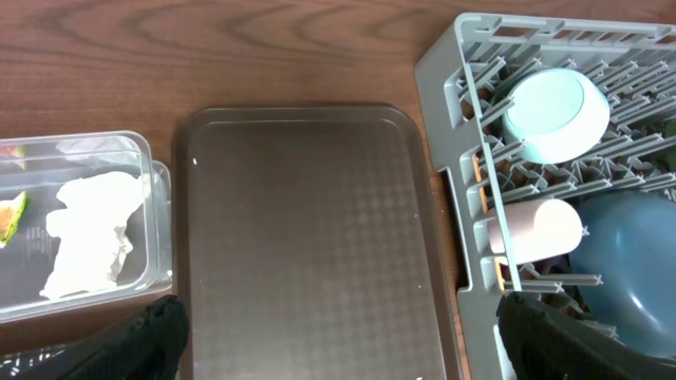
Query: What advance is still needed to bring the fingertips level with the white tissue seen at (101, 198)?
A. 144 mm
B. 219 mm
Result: B. 219 mm
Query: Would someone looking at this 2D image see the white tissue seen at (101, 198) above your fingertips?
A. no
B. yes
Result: B. yes
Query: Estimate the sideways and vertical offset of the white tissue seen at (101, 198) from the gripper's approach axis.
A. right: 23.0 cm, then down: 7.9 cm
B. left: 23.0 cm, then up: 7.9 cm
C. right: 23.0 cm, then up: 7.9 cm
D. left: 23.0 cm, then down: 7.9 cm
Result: D. left: 23.0 cm, then down: 7.9 cm
